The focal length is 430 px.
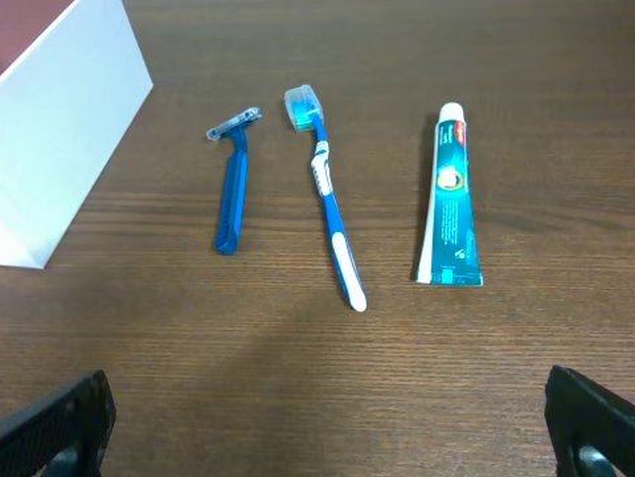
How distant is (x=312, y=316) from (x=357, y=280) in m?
0.03

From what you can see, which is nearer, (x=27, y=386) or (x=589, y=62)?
(x=27, y=386)

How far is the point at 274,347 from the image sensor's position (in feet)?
0.74

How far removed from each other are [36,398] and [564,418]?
23.5 centimetres

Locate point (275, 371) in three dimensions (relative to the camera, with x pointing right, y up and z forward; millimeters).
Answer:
(-21, -68, 219)

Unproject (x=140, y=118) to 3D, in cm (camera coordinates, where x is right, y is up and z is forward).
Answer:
(-14.4, 9.8, 35.0)

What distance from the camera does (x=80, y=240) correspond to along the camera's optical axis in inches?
10.84

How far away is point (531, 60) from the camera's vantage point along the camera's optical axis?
0.38 meters

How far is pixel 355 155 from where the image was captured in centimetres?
31.3

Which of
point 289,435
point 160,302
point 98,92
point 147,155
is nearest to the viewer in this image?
point 289,435

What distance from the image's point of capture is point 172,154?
12.67 inches

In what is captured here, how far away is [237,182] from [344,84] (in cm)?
14.5

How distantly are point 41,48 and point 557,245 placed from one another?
1.050 ft

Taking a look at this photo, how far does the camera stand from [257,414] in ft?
0.68

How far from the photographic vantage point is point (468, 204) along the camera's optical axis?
0.26m

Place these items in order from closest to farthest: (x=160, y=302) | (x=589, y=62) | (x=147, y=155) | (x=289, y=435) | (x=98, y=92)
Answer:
(x=289, y=435) < (x=160, y=302) < (x=98, y=92) < (x=147, y=155) < (x=589, y=62)

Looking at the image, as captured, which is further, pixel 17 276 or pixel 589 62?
pixel 589 62

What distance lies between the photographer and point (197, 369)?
0.22 meters

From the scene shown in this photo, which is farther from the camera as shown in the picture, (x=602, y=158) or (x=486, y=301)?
(x=602, y=158)

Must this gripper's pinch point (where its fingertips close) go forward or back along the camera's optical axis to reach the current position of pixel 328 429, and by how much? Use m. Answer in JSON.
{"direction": "forward", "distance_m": 0.106}

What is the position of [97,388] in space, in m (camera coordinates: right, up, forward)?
(-0.046, -0.031, 0.089)

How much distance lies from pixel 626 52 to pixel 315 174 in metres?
0.32

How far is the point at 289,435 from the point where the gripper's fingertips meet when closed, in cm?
12.0

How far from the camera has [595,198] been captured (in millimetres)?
279

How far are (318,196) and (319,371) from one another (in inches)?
4.69

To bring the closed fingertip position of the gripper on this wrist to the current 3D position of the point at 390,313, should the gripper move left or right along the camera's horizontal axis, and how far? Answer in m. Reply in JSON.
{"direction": "right", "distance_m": 0.040}

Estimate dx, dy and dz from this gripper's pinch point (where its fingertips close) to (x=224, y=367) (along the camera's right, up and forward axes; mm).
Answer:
(-48, -32, 126)
